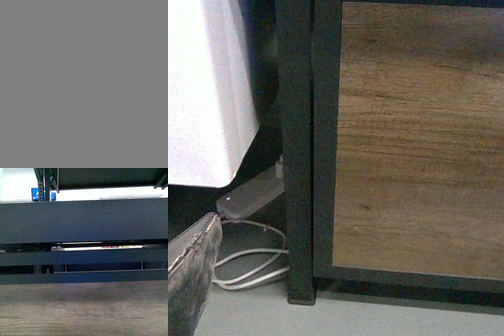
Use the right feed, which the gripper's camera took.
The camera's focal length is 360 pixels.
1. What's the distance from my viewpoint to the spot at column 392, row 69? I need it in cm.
Approx. 38.8 cm.
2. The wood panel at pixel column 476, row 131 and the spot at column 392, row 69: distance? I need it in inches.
Approx. 5.0 in.
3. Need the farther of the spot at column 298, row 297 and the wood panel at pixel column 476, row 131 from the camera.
The spot at column 298, row 297.
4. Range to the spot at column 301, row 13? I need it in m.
Approx. 0.360 m.
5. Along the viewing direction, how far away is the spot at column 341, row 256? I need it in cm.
Approx. 57.9 cm.
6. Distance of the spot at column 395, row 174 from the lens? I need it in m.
Approx. 0.471 m.
